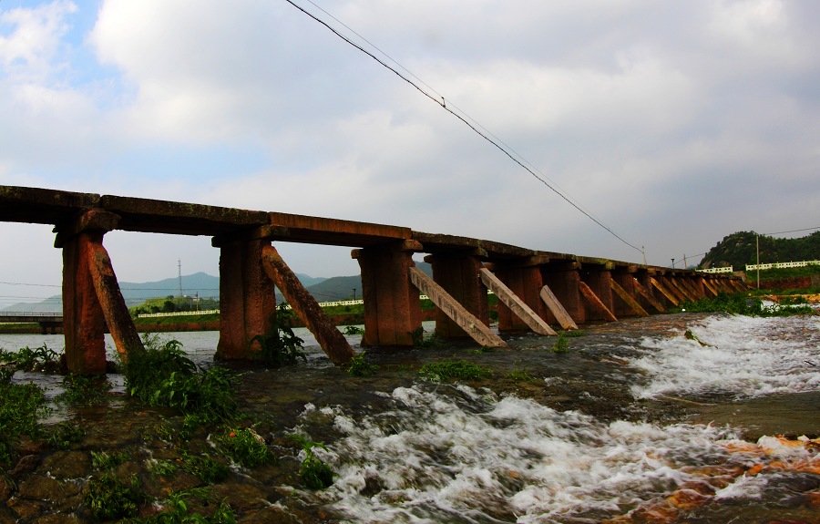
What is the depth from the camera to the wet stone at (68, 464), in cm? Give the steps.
Opposite edges: (40, 465), (92, 465)
True size across the line of sight ~ 29.9 cm
Apparent size = 92 - 40 = 52 px
Focal length ~ 530 px
Depth = focal length * true size / apparent size = 530 * 29.9 / 52 = 304.8 cm
